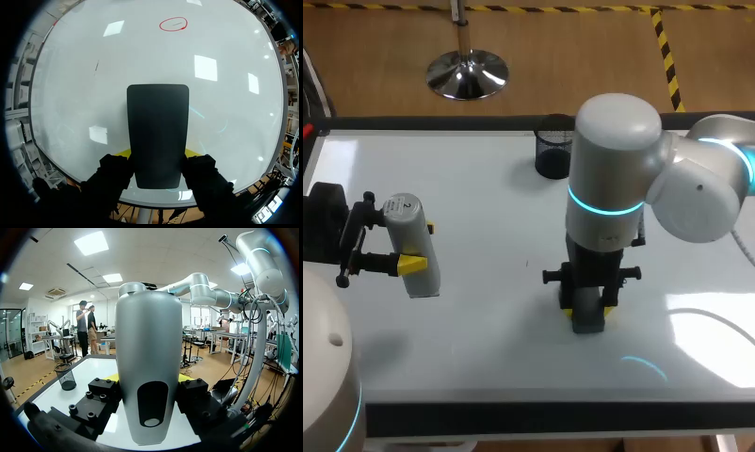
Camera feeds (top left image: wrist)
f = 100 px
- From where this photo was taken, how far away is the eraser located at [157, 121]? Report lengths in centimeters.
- 7.7 cm
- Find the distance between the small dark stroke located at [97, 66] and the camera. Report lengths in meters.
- 0.108 m
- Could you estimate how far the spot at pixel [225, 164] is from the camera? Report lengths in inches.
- 4.4 in
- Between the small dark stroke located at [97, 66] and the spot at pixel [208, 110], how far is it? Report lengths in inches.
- 6.2 in
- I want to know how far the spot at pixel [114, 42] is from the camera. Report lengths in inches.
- 4.1 in
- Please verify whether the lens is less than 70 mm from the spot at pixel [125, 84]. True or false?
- false
